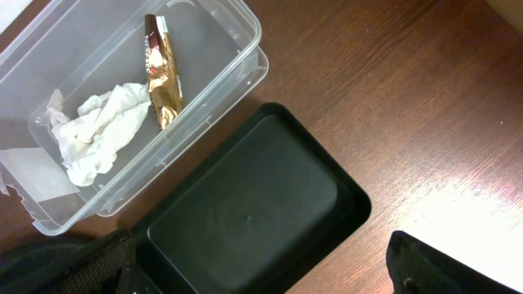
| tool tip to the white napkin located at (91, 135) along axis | 23.8 cm |
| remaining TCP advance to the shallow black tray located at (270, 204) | 22.3 cm |
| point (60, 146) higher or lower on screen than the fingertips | higher |
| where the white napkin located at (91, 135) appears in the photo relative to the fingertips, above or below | above |
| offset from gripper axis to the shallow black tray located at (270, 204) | 1.3 cm to the right, 15.1 cm down |
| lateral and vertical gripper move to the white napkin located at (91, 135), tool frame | 21.5 cm to the left, 5.7 cm down |
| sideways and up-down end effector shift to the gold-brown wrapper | 12.4 cm to the left, 3.1 cm up |
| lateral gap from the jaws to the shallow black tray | 1.3 cm to the right |
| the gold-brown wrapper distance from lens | 32.8 cm |
